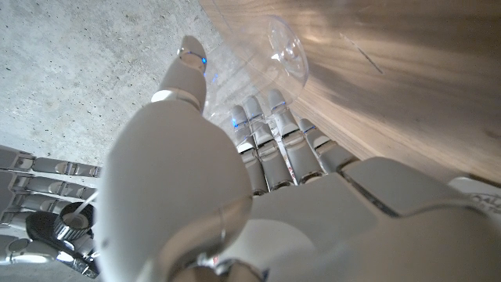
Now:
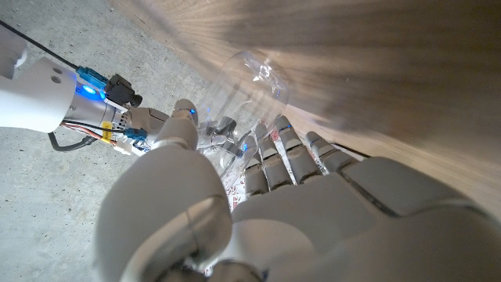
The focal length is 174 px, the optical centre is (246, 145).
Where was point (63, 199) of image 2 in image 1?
[43, 140]
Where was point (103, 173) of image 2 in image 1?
[95, 126]
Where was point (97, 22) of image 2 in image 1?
out of view
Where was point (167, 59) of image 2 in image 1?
[198, 18]
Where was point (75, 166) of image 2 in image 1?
[66, 108]
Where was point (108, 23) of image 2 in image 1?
out of view
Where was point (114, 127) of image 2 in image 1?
moved
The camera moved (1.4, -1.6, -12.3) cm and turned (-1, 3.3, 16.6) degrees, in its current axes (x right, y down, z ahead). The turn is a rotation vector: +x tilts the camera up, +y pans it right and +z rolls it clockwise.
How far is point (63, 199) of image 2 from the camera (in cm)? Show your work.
In image 1: (43, 140)
Lens distortion: small
Without the rotation = (43, 140) rotated by (1, -3.3, -16.6) degrees = (26, 200)
Disparity in x = 26 - 63 = -37 px
Pixels from centre = 26 - 246 = -220 px
Depth = (focal length × move right - pixels from centre × move ahead) / disparity = (174 × 1.4 - (-220) × (-12.3)) / (-37) = (243.6 - 2706) / (-37) = -2462.4 / (-37) = 66.6 cm
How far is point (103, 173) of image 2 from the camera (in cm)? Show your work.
In image 1: (95, 126)
Lens distortion: small
Without the rotation = (95, 126) rotated by (1, -3.3, -16.6) degrees = (77, 170)
Disparity in x = 77 - 103 = -26 px
Pixels from centre = 77 - 246 = -169 px
Depth = (focal length × move right - pixels from centre × move ahead) / disparity = (174 × 1.4 - (-169) × (-12.3)) / (-26) = (243.6 - 2078.7) / (-26) = -1835.1 / (-26) = 70.6 cm
